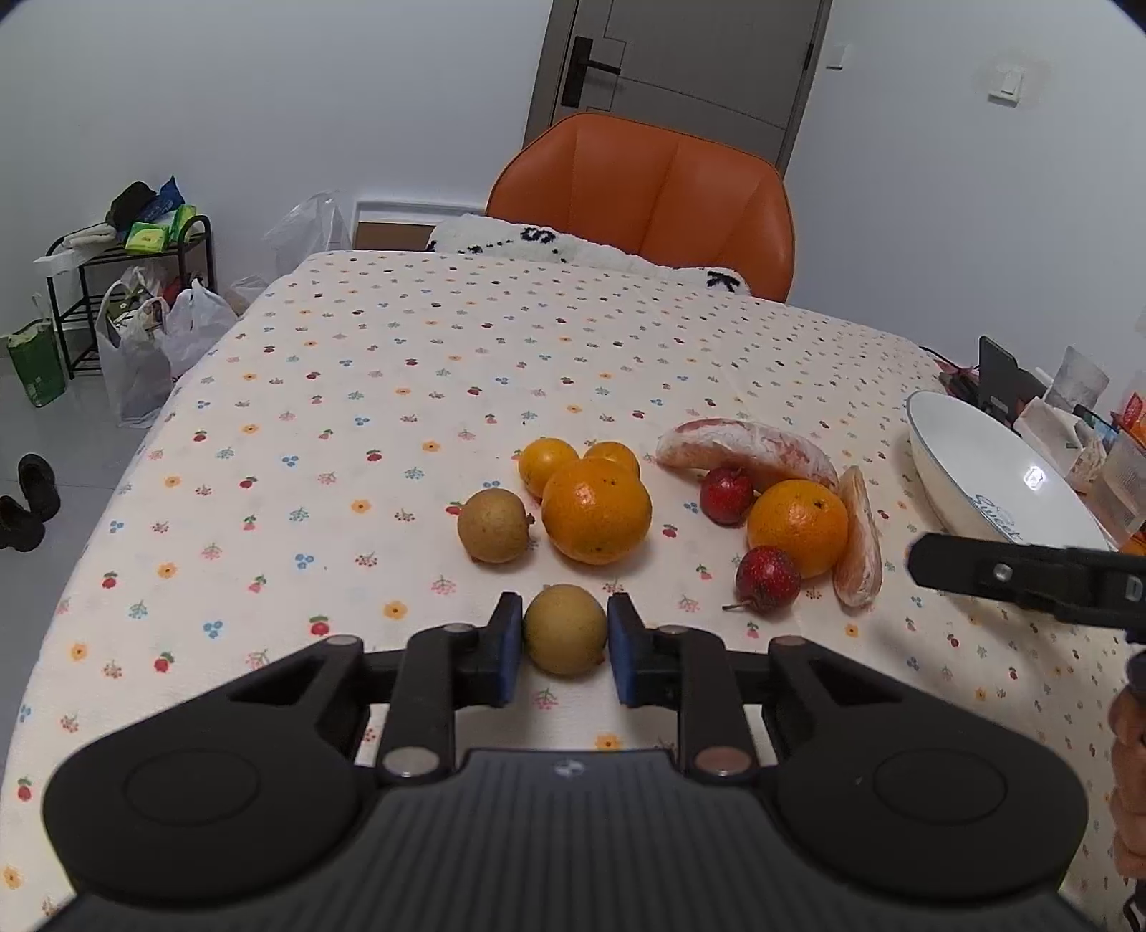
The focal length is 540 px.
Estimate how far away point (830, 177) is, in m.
1.309
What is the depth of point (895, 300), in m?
1.130
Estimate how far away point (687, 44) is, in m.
1.212
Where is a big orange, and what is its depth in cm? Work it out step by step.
Location: (594, 506)
Opposite edges: (541, 511), (651, 511)
Span in pixels = 651 − 541 = 110 px
Real span ≈ 3.9 cm
Depth = focal length × real span / span in pixels = 540 × 3.9 / 110 = 19.1 cm
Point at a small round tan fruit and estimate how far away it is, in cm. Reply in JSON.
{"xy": [566, 632], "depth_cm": 14.2}
